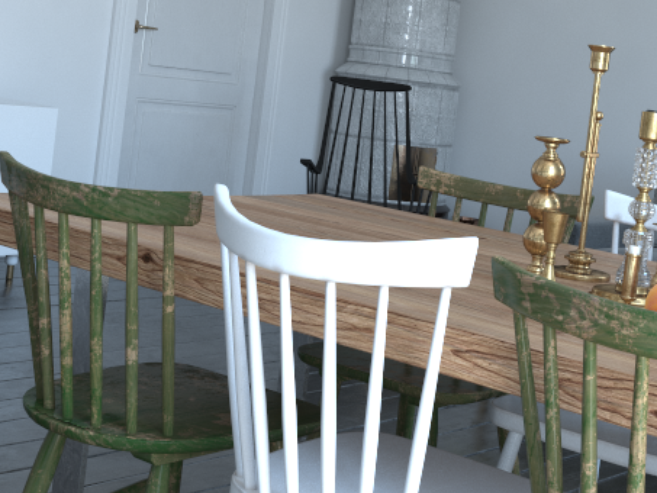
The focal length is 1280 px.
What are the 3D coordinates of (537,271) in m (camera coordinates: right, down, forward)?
(0.33, 0.04, 2.00)

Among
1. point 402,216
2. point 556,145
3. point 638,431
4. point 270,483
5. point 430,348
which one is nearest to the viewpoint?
point 638,431

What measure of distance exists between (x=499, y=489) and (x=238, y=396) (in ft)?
1.38

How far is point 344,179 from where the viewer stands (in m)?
7.15

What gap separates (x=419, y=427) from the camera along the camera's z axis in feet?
5.24

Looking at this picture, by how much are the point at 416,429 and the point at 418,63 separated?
18.3ft

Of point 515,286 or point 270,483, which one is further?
point 270,483

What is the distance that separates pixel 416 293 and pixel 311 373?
8.44ft

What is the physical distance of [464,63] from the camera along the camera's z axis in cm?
741

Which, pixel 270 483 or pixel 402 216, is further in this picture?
pixel 402 216

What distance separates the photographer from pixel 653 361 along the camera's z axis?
1537 millimetres

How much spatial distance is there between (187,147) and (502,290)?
541 cm

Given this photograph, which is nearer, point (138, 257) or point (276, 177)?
point (138, 257)

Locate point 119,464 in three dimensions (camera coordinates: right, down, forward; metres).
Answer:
(-0.51, 0.53, 3.27)

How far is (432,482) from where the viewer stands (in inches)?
74.8

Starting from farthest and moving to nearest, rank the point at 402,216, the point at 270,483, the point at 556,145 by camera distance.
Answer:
1. the point at 402,216
2. the point at 556,145
3. the point at 270,483

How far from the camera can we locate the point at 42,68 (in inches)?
236

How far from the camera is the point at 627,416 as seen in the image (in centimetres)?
145

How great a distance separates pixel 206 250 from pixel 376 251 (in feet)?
1.85

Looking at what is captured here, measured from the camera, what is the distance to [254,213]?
8.66ft

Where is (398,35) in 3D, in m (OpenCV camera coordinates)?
(0.38, -1.17, 7.00)

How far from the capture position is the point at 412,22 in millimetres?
6989

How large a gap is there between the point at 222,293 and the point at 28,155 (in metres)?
3.65
